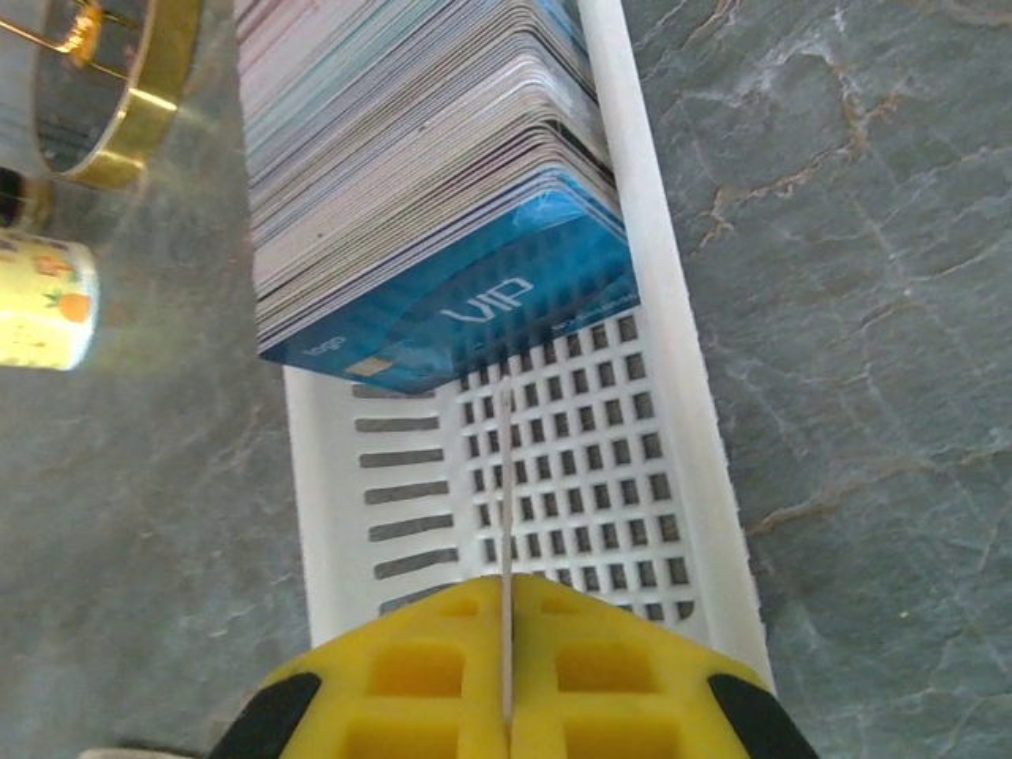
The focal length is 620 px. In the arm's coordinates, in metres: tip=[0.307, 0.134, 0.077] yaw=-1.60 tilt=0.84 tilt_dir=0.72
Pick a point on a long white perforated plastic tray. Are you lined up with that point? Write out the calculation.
Long white perforated plastic tray: at (626, 513)
Spot straight below the gripper: (670, 555)
Error right in the image ≈ -0.010 m
Error up in the image ≈ 0.009 m
Image right, in the arm's axes = (cos(yaw), sin(yaw)) = (cos(-1.60), sin(-1.60)) = (-0.029, -1.000)
Image up, in the arm's axes = (-sin(yaw), cos(yaw)) = (1.000, -0.029)
Move = error right * image right + error up * image up = -0.010 * (-0.029, -1.000) + 0.009 * (1.000, -0.029) = (0.009, 0.010) m
Goal = tip + move = (0.307, 0.134) + (0.009, 0.010) = (0.316, 0.144) m
Length of the move = sqrt(0.009^2 + 0.010^2) = 0.013 m
Lined up (within 0.02 m)? 0.013 < 0.02, so yes
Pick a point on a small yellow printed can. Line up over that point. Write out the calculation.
Small yellow printed can: at (48, 275)
Spot straight below the gripper: (670, 555)
Error right in the image ≈ -0.321 m
Error up in the image ≈ 0.113 m
Image right, in the arm's axes = (cos(yaw), sin(yaw)) = (cos(-1.60), sin(-1.60)) = (-0.029, -1.000)
Image up, in the arm's axes = (-sin(yaw), cos(yaw)) = (1.000, -0.029)
Move = error right * image right + error up * image up = -0.321 * (-0.029, -1.000) + 0.113 * (1.000, -0.029) = (0.122, 0.318) m
Goal = tip + move = (0.307, 0.134) + (0.122, 0.318) = (0.429, 0.452) m
Length of the move = sqrt(0.122^2 + 0.318^2) = 0.341 m
Lined up before moving (within 0.02 m)? 0.341 >= 0.02, so no
